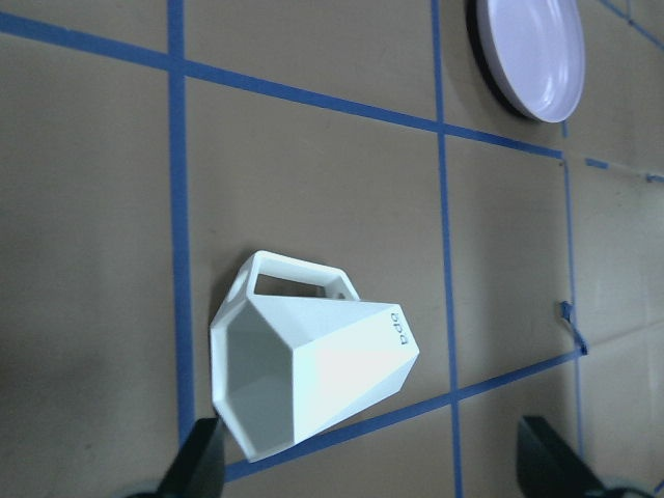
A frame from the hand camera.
Check whether the distance from the camera to the spot at 542,381 exceeds 0.3 meters. Reply YES or NO. -> YES
How far apart, point to point, are the spot at 8,458 and the spot at 213,298, in meters? -> 0.120
camera to the spot at 398,146 distance pls
(in meters) -> 0.393
How far away does the spot at 213,298 sit from the point where this was shot, in meters? -> 0.282
Which is nearer to the camera, would you say: the spot at 8,458 or the spot at 134,52? -> spot at 8,458
The spot at 166,420 vs the spot at 578,246: is the first one farther from the camera? Reply YES or NO. -> NO
